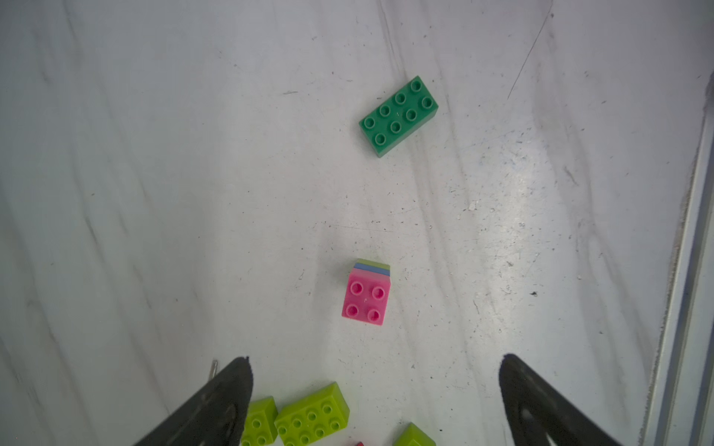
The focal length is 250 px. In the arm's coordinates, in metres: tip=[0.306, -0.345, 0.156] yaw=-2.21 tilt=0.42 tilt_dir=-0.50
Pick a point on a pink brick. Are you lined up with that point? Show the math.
Pink brick: pixel (368, 285)
Spot straight below the gripper: (376, 293)
Offset right in the picture ≈ -0.006 m
Offset up in the picture ≈ 0.005 m
Picture right, in the arm's axes = (cos(yaw), sin(yaw)) = (cos(-2.21), sin(-2.21)) = (-0.597, -0.803)
Picture up, in the arm's axes = (-sin(yaw), cos(yaw)) = (0.803, -0.597)
Move = offset right × picture right + offset up × picture up = -0.006 × (-0.597, -0.803) + 0.005 × (0.803, -0.597) = (0.008, 0.002) m
Target = tip + move = (0.306, -0.345) + (0.008, 0.002) = (0.314, -0.343) m
Distance to move = √(0.008² + 0.002²) = 0.008 m
Lined up (within 0.02 m)? 0.008 < 0.02, so yes
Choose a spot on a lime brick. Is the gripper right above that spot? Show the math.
Lime brick: pixel (318, 415)
Spot straight below the gripper: (376, 293)
Offset right in the picture ≈ -0.056 m
Offset up in the picture ≈ -0.120 m
Picture right, in the arm's axes = (cos(yaw), sin(yaw)) = (cos(-2.21), sin(-2.21)) = (-0.597, -0.803)
Picture up, in the arm's axes = (-sin(yaw), cos(yaw)) = (0.803, -0.597)
Move = offset right × picture right + offset up × picture up = -0.056 × (-0.597, -0.803) + (-0.120) × (0.803, -0.597) = (-0.063, 0.117) m
Target = tip + move = (0.306, -0.345) + (-0.063, 0.117) = (0.243, -0.228) m
Distance to move = √((-0.063)² + 0.117²) = 0.133 m
Lined up (within 0.02 m)? 0.133 ≥ 0.02, so no
